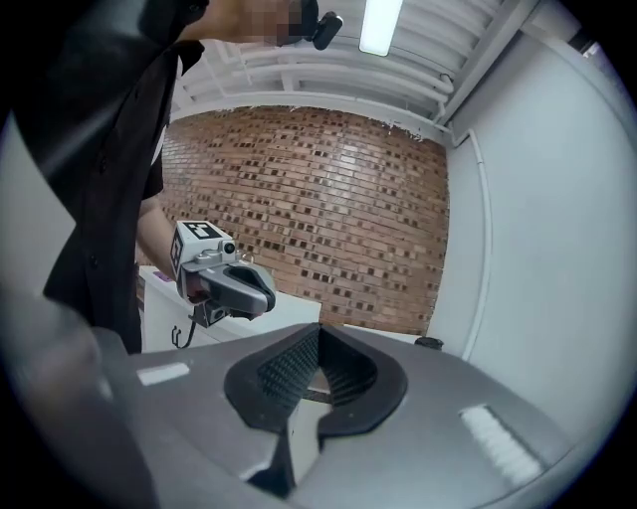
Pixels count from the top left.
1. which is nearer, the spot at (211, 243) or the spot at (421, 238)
spot at (211, 243)
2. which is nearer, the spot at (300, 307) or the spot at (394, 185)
spot at (300, 307)
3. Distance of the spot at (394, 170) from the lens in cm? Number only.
103.8
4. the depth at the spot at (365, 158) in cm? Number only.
105.4
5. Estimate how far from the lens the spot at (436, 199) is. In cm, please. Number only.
100.8
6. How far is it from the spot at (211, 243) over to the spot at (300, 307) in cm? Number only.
79.7
